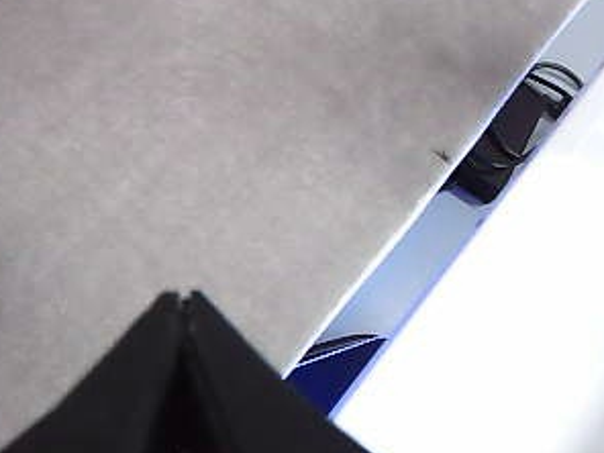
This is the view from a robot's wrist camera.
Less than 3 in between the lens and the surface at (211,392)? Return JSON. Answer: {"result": false}
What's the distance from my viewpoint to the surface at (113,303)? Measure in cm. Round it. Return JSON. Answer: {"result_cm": 43}
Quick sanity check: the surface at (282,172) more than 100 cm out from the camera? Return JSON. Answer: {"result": false}
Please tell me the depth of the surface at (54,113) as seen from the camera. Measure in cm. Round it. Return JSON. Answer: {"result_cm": 45}
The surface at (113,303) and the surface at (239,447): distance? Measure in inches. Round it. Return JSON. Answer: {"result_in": 14}
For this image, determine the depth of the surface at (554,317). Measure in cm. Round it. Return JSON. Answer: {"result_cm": 48}
